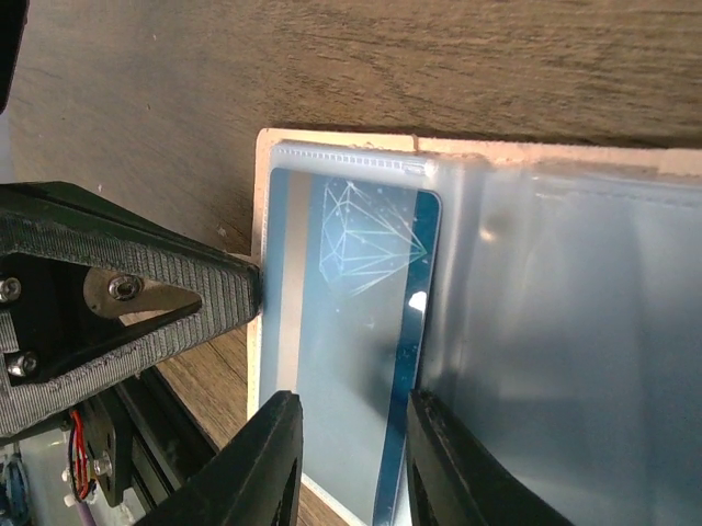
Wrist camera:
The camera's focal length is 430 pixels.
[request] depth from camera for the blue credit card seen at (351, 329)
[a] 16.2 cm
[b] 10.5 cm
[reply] b
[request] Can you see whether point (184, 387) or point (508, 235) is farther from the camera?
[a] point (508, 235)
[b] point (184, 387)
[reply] b
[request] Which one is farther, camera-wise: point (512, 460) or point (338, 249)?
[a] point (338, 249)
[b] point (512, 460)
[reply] a
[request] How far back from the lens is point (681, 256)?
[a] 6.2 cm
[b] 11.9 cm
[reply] a
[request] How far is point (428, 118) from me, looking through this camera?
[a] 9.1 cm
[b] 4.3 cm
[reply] a
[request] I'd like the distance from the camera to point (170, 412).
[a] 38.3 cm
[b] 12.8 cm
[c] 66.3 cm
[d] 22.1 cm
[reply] d
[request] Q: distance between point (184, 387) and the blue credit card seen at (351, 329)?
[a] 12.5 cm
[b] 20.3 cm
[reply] a
